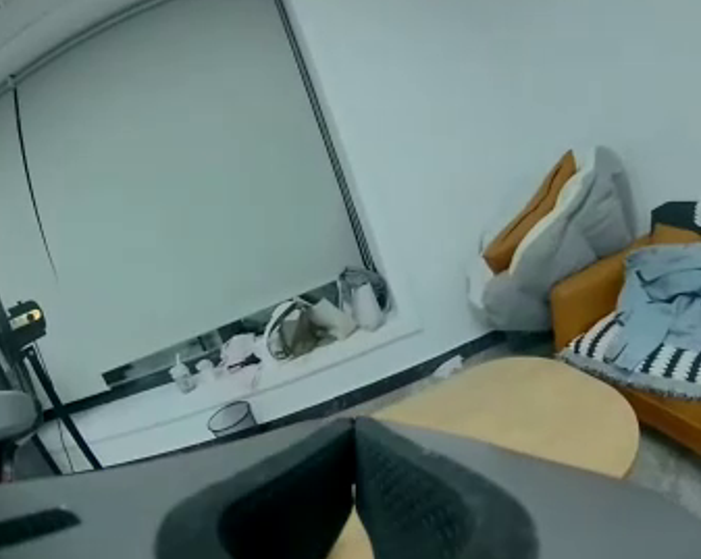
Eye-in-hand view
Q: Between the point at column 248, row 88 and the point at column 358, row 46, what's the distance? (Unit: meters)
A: 0.61
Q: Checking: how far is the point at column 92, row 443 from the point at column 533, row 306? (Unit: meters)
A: 2.42
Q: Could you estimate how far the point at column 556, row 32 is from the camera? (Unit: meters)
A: 1.01
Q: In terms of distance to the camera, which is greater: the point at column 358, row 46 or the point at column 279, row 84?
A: point at column 279, row 84
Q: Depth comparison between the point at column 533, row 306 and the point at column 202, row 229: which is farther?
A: point at column 202, row 229
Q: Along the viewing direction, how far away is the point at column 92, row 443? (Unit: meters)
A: 1.46
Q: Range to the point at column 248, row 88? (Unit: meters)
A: 1.46
